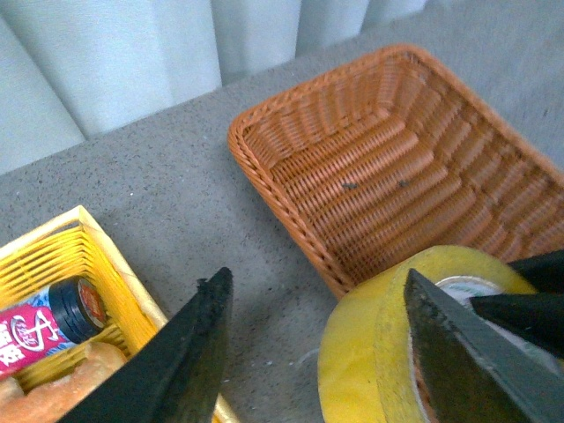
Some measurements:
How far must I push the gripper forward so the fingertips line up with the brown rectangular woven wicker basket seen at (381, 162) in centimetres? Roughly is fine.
27

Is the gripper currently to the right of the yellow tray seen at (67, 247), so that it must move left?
Yes

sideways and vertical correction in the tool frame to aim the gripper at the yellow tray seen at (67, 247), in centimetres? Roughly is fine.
left: 17, down: 9

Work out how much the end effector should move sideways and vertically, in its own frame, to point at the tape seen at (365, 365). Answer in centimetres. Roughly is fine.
right: 2, down: 5

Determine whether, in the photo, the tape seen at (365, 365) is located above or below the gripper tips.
Below

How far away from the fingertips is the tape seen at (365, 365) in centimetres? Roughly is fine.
5

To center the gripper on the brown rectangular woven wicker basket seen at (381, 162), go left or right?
right

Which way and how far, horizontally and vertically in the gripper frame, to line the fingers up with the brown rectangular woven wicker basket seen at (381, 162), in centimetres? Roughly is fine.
right: 10, down: 7

